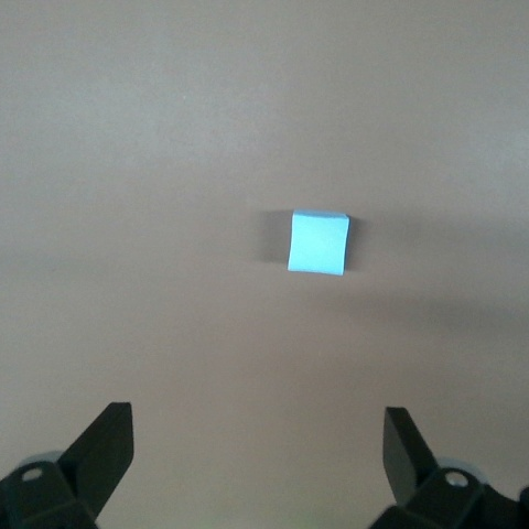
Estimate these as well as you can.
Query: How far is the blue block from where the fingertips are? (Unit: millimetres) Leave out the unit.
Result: 305
